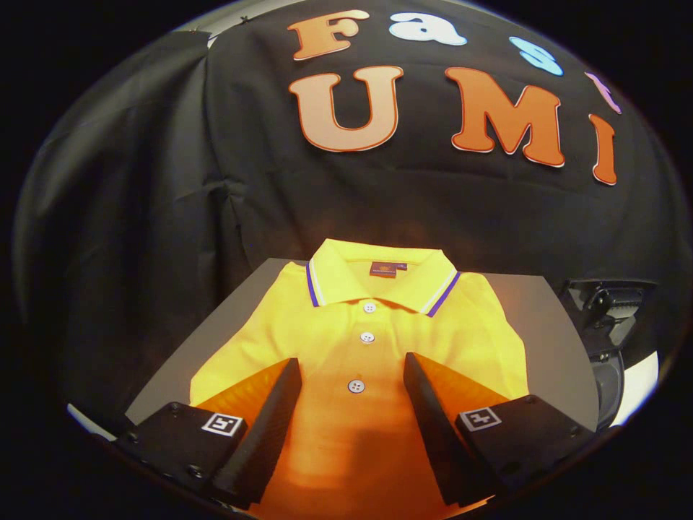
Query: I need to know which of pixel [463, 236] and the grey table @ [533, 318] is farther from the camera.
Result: pixel [463, 236]
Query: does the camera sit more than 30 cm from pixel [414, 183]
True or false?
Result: true
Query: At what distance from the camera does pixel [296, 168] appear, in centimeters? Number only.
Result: 64.5
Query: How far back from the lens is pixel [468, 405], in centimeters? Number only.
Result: 7.1
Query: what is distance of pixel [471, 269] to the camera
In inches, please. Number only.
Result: 26.8
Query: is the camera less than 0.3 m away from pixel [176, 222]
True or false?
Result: false
